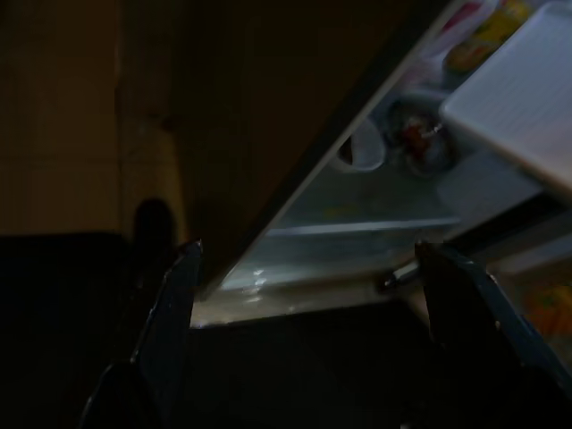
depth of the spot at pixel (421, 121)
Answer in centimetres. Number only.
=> 70.6
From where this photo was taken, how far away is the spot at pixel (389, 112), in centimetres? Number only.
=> 70.3
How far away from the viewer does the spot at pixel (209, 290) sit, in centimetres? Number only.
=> 66.0
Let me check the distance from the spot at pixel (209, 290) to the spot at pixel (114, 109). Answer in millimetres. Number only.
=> 579
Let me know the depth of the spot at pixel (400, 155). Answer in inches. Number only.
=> 28.7
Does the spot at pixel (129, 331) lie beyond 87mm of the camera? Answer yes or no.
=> No
